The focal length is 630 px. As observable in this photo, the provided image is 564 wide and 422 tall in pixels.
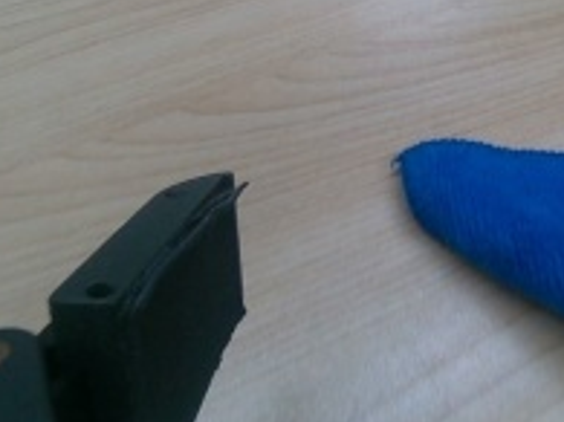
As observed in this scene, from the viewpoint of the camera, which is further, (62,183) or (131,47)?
(131,47)

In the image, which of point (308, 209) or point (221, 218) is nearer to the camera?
point (221, 218)

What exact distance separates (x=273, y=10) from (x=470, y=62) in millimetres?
69

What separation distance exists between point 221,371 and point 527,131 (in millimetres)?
110

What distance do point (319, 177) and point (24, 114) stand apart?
8.9 centimetres

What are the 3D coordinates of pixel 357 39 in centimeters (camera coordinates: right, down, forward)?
(2.5, -5.7, 20.5)

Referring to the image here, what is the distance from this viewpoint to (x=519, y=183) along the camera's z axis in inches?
6.21

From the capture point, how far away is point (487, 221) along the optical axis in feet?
0.507

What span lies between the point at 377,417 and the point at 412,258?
0.135ft

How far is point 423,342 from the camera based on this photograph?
15.2 cm

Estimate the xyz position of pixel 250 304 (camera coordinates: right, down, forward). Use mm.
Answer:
(-7, 23, 161)

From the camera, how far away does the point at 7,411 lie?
6.1cm

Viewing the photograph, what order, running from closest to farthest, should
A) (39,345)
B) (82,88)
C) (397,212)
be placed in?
(39,345), (397,212), (82,88)

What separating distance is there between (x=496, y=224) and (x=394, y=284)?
0.099 feet

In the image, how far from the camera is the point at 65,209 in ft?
0.591

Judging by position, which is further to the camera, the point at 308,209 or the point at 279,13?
the point at 279,13

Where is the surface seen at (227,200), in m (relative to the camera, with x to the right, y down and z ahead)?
(-0.007, -0.002, 0.094)

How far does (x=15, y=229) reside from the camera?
17.8cm

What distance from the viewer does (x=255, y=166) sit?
7.17 inches

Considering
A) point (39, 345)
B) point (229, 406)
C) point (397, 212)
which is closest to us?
point (39, 345)

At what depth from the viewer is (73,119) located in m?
0.196

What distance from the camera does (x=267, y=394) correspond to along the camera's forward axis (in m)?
0.150

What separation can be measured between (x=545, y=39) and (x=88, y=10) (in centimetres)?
15.4
